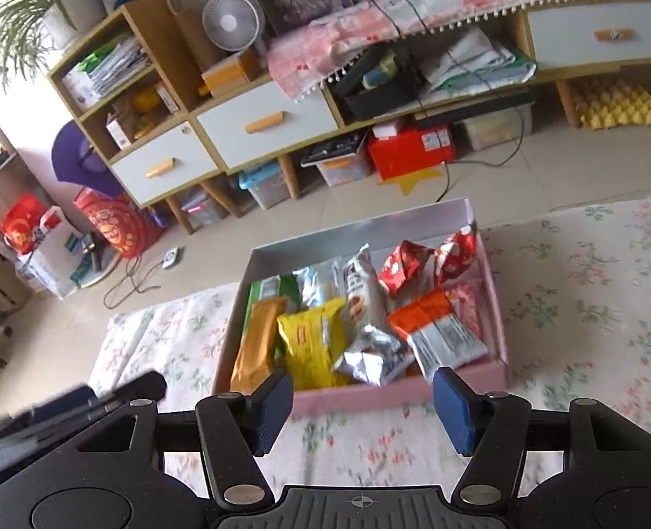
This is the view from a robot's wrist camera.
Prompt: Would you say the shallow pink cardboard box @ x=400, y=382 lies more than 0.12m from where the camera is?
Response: Yes.

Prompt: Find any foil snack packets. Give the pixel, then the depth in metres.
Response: x=364, y=318, 0.320m

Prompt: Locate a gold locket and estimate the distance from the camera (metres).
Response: Not in the image.

